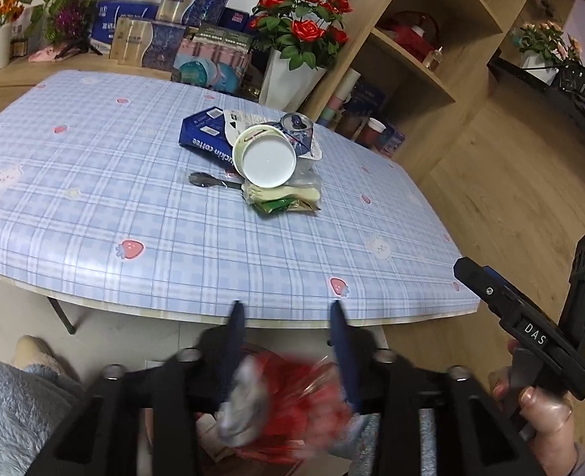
[request] I want to know how far the spot at pixel (x=124, y=79) is from the camera. [mm] Answer in a sentence.
[reply] The spot at pixel (x=124, y=79) sits 460 mm from the camera.
[request] Range to the spot at pixel (x=256, y=157) (mm)? Answer in a sentence.
[reply] The z-distance from the camera to the spot at pixel (x=256, y=157) is 323 mm.
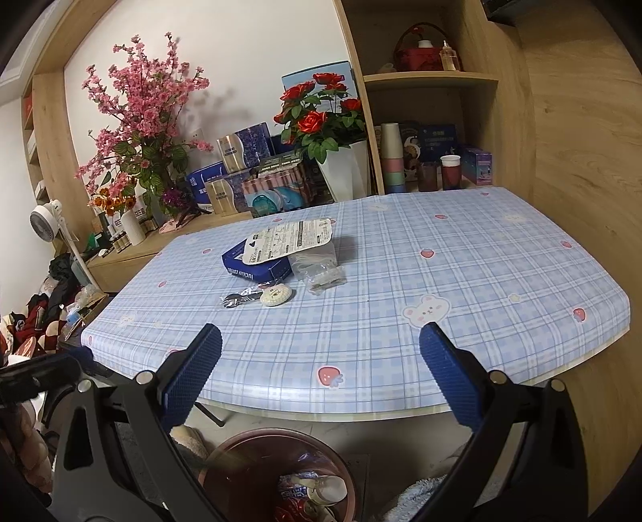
[request] I want to know how far the spot at pixel (x=347, y=343) is from the camera. [mm] Answer in a sentence.
[reply] The spot at pixel (x=347, y=343) sits 293 mm from the camera.
[request] Range to the spot at pixel (x=259, y=150) (mm)? Answer in a sentence.
[reply] The z-distance from the camera to the spot at pixel (x=259, y=150) is 878 mm.
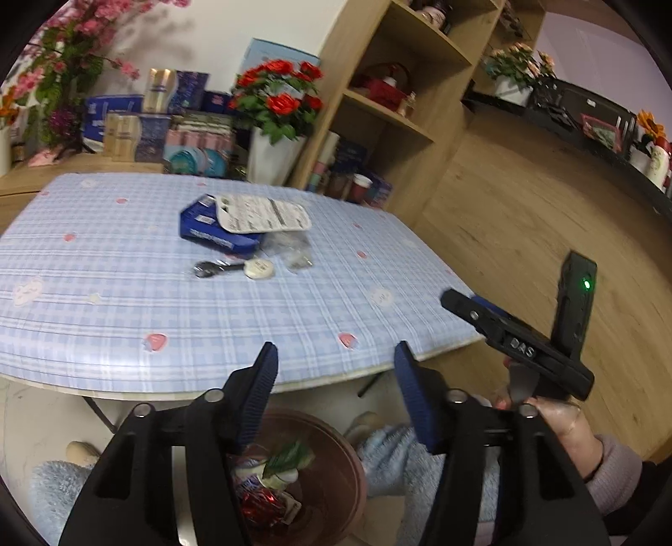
[request] I want to know how far the spot at pixel (x=228, y=291) is from the camera. [mm] Answer in a sentence.
[reply] The spot at pixel (x=228, y=291) sits 345 mm from the camera.
[request] Range to the spot at pixel (x=251, y=229) (mm)? Answer in a sentence.
[reply] The z-distance from the camera to the spot at pixel (x=251, y=229) is 402 mm.
